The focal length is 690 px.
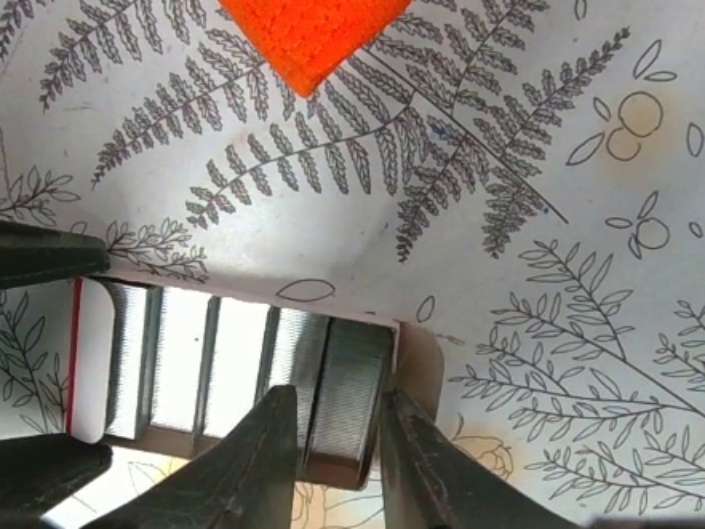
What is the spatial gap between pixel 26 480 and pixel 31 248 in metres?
0.05

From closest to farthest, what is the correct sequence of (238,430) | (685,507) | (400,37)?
(238,430), (400,37), (685,507)

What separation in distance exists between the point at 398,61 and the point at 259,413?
73mm

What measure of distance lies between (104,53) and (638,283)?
0.392 feet

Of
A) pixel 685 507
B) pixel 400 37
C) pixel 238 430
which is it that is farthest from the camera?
pixel 685 507

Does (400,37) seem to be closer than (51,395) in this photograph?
Yes

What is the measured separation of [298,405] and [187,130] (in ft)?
0.21

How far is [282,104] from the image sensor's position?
14.2cm

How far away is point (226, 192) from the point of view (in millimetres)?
147

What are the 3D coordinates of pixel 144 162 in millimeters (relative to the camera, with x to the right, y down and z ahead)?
(-44, -21, 146)

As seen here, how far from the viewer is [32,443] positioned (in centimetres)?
15.0

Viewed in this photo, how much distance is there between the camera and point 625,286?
0.480ft

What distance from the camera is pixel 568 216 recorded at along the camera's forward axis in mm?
144

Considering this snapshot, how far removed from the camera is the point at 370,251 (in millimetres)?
148

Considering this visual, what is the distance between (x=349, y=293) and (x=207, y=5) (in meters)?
0.06

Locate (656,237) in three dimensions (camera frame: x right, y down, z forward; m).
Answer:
(0.062, -0.005, 0.144)

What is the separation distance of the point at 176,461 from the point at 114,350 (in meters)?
0.03

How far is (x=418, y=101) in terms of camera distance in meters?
0.14

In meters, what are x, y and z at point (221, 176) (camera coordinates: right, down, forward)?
(-0.027, -0.018, 0.146)

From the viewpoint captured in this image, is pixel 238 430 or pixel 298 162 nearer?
pixel 238 430

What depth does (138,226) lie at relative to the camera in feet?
0.49

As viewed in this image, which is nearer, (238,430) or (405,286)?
(238,430)

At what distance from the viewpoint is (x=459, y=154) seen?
5.59 inches
